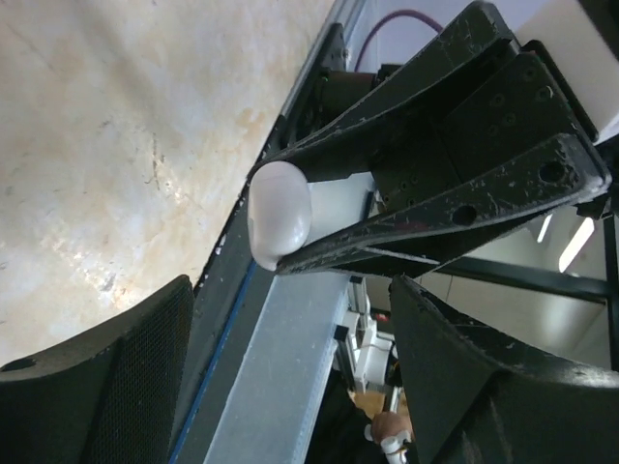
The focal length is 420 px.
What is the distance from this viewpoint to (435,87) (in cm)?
17.9

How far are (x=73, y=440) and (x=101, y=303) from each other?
155 mm

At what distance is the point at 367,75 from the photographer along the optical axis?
43.7 cm

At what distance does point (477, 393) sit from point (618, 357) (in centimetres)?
464.7

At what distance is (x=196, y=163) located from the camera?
0.876 feet

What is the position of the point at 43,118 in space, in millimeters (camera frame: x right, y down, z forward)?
(-104, -44, 158)

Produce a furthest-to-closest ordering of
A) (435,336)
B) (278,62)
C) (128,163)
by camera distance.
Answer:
(278,62)
(128,163)
(435,336)

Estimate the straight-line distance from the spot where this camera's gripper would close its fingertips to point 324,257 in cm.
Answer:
3.4

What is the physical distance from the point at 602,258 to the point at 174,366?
5016 mm

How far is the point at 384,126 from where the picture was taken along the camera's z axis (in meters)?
0.193

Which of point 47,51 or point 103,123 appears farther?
point 103,123

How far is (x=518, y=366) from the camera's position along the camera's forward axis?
0.075 m

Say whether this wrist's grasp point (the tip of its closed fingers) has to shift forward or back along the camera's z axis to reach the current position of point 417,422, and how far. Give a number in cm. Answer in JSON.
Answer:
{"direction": "back", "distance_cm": 3.0}

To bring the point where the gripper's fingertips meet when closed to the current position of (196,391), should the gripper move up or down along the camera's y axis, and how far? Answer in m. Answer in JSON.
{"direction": "down", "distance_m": 0.102}

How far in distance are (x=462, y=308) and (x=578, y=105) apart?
4.552m

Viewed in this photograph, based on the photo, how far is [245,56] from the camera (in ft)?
1.000

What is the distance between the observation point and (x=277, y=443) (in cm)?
54.4

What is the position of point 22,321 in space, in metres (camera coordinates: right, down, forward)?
(-0.117, 0.037, 0.164)

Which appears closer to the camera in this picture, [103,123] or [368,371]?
[103,123]

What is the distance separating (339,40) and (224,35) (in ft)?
0.833

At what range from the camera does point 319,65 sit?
439mm

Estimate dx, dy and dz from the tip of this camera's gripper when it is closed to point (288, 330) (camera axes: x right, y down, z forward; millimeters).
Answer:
(-20, 101, 363)

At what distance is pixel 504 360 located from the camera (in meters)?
0.080

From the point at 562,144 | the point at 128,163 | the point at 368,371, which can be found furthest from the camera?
the point at 368,371

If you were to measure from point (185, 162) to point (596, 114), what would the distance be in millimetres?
208

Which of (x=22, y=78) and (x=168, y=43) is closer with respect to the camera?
(x=22, y=78)

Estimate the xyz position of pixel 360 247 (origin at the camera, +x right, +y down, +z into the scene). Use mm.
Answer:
(22, 7, 184)
